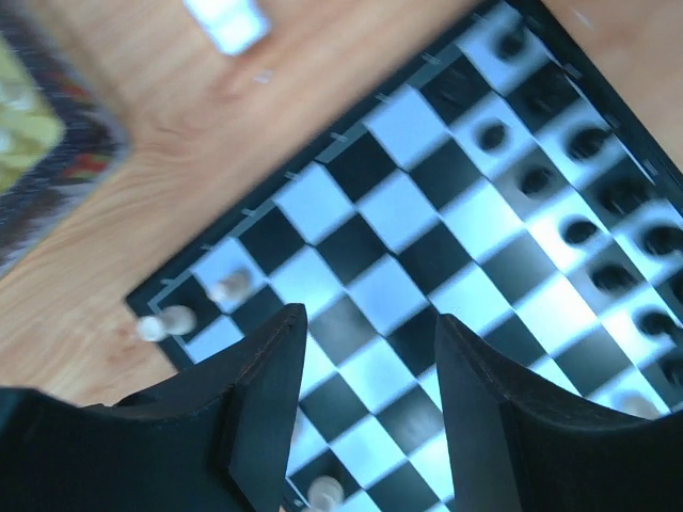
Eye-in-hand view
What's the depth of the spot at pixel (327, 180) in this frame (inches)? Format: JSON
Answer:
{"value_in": 10.0}
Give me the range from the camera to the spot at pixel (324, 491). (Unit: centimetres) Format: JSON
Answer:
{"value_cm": 25.6}
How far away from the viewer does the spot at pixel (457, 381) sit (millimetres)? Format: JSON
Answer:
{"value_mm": 104}
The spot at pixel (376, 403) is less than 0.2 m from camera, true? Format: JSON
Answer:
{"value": false}
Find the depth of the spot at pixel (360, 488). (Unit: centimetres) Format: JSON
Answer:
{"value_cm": 25.8}
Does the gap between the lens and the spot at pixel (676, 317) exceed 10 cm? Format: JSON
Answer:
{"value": true}
